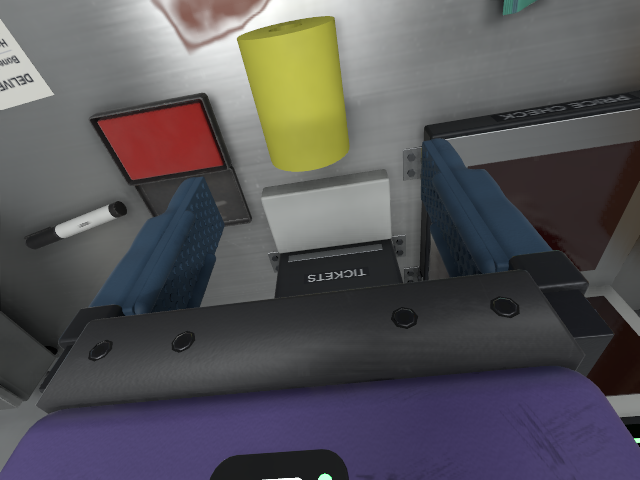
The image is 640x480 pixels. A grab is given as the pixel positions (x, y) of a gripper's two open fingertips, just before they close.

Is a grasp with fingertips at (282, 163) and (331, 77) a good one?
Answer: No

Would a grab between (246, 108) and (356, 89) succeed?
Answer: Yes

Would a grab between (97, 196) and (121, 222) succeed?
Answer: No

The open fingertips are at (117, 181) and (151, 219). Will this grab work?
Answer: No

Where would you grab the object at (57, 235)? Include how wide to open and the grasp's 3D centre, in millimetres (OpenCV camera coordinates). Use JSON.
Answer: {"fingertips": [[63, 210], [88, 234]], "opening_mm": 37, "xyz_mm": [-285, -20, 388]}

